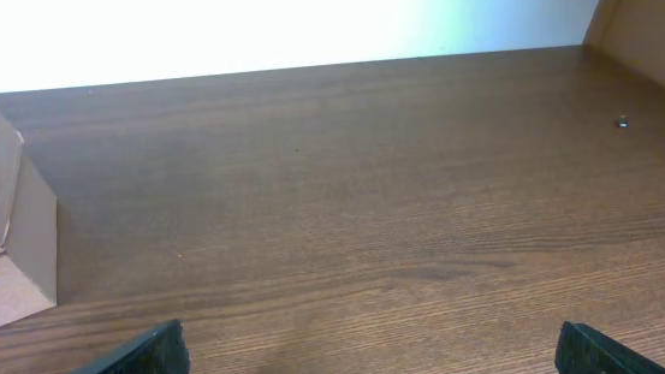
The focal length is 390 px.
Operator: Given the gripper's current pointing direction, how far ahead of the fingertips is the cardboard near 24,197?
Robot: ~0.18 meters.
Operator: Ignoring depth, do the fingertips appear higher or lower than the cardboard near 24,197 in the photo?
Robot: Lower.
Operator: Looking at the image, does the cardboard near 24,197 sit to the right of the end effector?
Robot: Nope.
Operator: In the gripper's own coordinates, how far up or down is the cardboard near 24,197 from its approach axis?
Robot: 0.04 meters down.
